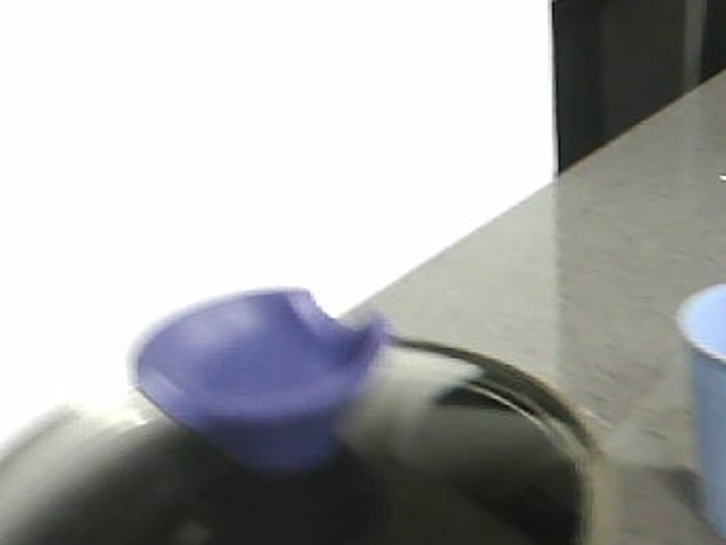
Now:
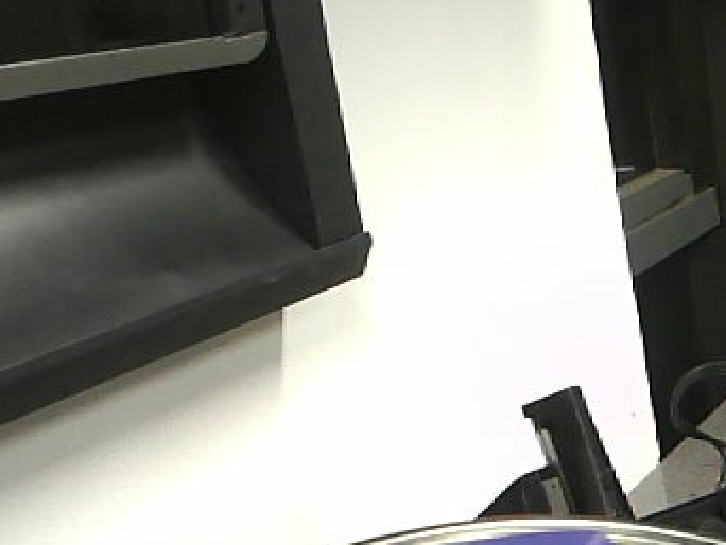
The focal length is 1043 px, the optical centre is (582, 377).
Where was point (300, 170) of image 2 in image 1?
out of view
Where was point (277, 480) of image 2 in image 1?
[100, 59]
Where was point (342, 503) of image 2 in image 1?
[183, 114]
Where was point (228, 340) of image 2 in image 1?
out of view
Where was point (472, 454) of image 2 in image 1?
[345, 103]
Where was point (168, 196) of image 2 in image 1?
out of view
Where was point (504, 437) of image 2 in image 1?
[383, 95]
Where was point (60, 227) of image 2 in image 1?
out of view
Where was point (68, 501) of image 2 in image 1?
out of view
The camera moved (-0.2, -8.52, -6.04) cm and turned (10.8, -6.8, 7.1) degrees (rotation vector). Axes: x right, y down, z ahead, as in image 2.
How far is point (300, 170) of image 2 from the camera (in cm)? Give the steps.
Same point in image 1: out of view, so can't triangulate
Depth by eye ≈ 51.9 cm
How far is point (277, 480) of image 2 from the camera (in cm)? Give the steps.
Same point in image 1: (100, 59)
Lens distortion: small
Corrected for the turn = (100, 59) rotated by (-10.8, 6.8, -7.1) degrees = (235, 323)
Disparity in y = 323 - 480 = -157 px
Pixels from centre = 323 - 377 = -54 px
Depth = (focal length × move down - pixels from centre × move ahead) / disparity = (1043 × (-8.52) - (-54) × (-6.04)) / (-157) = (-8886.36 - 326.16) / (-157) = -9212.52 / (-157) = 58.7 cm
